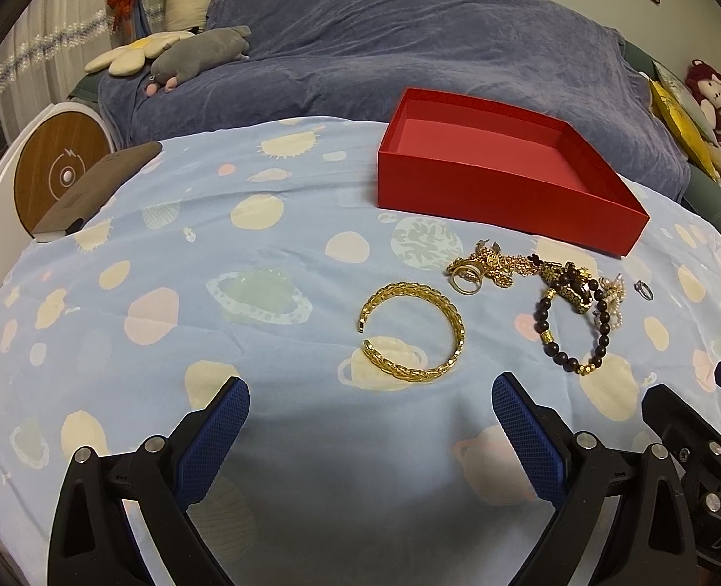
Question: By what amount is point 410,207 deeper than point 124,394?
Answer: 9.4 cm

Question: Point 362,207 and point 214,408: which one is nearer to the camera?
Answer: Point 214,408

Question: Determine the additional camera distance of point 372,50 over point 236,464.
Answer: 70.9 cm

Question: please estimate depth for point 523,232
Answer: 21.7 cm

Question: what's the real distance point 214,408 to point 124,394
Answer: 10.0 cm

Question: Not the pixel distance, the real one: how far is point 372,50 from point 362,207?
Answer: 99.5 cm

